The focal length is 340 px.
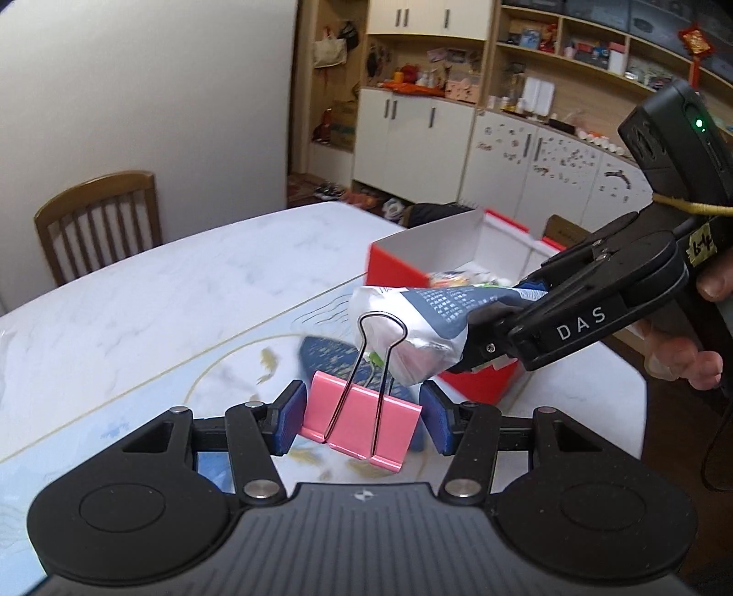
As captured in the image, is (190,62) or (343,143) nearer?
(190,62)

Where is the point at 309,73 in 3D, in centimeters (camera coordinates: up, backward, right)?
(209.0, -255.1, -48.4)

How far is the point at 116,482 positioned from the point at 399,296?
0.13 m

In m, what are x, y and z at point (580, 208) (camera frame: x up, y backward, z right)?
(0.553, -1.608, 1.236)

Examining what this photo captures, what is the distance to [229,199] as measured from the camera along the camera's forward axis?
1259 mm

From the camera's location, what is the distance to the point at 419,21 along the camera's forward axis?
171.7 centimetres

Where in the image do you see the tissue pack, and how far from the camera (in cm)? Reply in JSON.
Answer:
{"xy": [412, 321], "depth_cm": 14.6}

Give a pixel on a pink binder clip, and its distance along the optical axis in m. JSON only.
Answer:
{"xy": [362, 427], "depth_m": 0.136}

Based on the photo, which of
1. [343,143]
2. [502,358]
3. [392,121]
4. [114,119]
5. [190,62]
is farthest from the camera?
[343,143]

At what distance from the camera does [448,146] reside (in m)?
2.06

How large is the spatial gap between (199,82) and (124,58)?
303 mm

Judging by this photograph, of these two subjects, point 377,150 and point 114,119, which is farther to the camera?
point 377,150

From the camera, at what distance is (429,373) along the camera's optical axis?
14.7 centimetres

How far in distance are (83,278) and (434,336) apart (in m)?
0.60

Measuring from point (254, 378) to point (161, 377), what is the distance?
11.2 cm

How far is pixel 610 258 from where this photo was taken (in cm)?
12.6

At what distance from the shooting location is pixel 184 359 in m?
0.36

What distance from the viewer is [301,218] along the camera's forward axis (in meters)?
0.68

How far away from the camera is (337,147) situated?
276.4 cm
